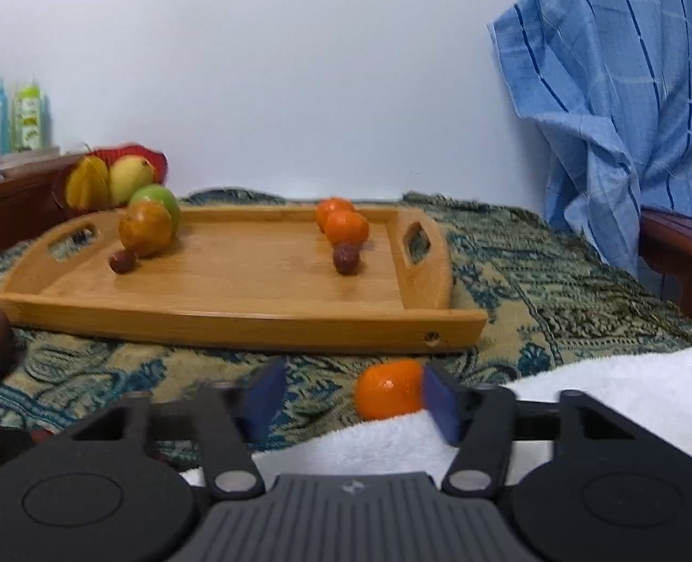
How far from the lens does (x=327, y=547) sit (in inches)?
1.74

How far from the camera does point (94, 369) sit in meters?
0.211

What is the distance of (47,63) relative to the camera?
0.701m

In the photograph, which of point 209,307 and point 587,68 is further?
point 587,68

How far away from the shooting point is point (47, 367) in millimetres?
202

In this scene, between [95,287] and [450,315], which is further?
[95,287]

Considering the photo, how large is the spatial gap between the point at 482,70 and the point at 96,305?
2.600 ft

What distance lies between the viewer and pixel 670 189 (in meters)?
0.605

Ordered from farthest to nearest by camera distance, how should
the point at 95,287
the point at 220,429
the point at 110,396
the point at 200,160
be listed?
1. the point at 200,160
2. the point at 95,287
3. the point at 110,396
4. the point at 220,429

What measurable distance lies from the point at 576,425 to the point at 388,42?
31.79 inches

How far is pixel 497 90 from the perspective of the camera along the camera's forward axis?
2.365 feet

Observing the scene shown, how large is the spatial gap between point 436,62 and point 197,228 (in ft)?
1.921

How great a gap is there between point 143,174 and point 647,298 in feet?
2.287

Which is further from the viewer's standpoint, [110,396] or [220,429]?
[110,396]

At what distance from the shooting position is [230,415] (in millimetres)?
83

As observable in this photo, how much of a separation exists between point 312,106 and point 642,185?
679mm

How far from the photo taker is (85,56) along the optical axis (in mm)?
702

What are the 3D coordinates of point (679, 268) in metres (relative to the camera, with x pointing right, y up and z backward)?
(0.509, 0.016, -0.457)

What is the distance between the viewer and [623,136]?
0.567 metres

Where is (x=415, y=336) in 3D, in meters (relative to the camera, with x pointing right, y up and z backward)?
(0.039, -0.031, -0.219)

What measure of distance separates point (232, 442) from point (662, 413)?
199 millimetres

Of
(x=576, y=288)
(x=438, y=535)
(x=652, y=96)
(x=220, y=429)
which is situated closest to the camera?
(x=438, y=535)

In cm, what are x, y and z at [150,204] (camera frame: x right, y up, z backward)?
(-18.2, 7.0, -33.8)
